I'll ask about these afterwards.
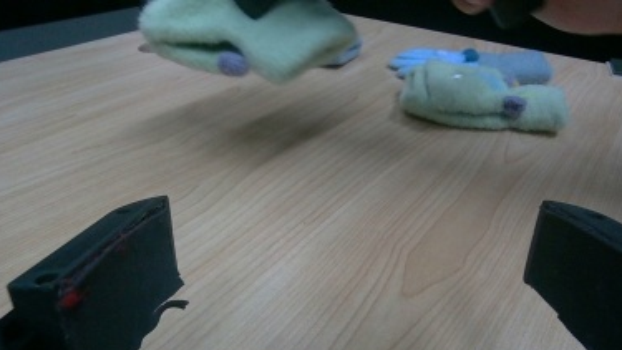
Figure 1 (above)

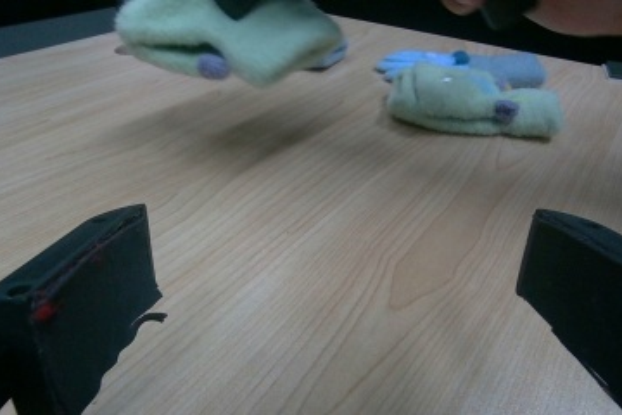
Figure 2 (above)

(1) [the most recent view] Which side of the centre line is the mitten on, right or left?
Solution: right
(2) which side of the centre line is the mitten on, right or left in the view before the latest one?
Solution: right
